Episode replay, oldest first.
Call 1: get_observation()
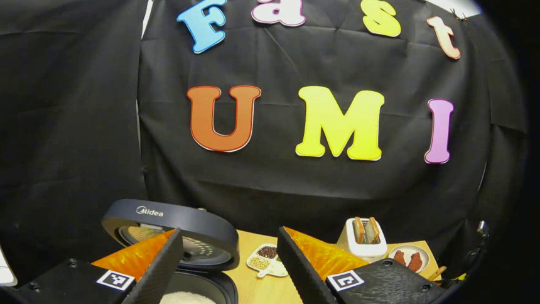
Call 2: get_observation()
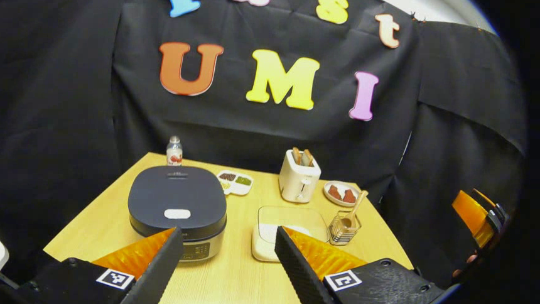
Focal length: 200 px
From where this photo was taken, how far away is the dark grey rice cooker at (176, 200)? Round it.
14 inches
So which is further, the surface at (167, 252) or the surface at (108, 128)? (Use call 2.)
the surface at (108, 128)
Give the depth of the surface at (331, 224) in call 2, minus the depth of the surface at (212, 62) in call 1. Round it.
-6 inches
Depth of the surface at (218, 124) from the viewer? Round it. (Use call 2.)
36 inches
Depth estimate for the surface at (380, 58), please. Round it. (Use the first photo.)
25 inches
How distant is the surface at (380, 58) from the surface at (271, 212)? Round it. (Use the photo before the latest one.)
32 inches
